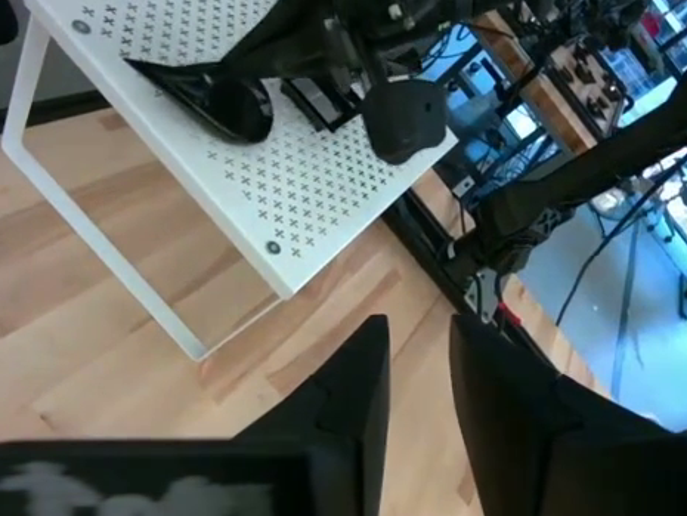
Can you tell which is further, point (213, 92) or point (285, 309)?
point (285, 309)

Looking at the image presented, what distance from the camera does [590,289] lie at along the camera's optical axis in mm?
2973

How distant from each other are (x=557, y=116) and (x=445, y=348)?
1054 millimetres

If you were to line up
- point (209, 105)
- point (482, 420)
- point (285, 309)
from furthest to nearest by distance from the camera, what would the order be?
point (285, 309), point (209, 105), point (482, 420)

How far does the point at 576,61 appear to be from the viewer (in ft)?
5.091

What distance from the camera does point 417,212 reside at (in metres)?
0.653

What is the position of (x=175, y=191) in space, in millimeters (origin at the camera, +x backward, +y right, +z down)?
(-466, -157, -62)

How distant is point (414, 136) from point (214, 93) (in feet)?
0.425

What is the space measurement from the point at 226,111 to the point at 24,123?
7.16 inches

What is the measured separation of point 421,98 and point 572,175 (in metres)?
0.310

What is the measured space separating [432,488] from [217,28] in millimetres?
457

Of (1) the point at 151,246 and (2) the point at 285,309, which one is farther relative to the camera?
(2) the point at 285,309

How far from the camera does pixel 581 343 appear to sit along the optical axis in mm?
2575

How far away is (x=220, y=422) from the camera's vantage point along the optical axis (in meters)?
0.391

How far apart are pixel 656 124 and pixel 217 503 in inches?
21.30

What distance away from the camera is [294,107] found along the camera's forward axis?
0.378 m

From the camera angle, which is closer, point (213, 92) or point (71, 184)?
point (213, 92)

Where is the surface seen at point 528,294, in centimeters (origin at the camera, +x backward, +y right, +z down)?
(-75.7, 29.9, 6.0)

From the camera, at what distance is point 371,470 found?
0.230 feet

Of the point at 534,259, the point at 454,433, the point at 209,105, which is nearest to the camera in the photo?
the point at 209,105

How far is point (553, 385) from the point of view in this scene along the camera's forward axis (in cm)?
7.0

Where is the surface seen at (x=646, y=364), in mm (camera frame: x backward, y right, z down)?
(-2964, 1972, 693)

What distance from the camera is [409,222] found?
63.2cm
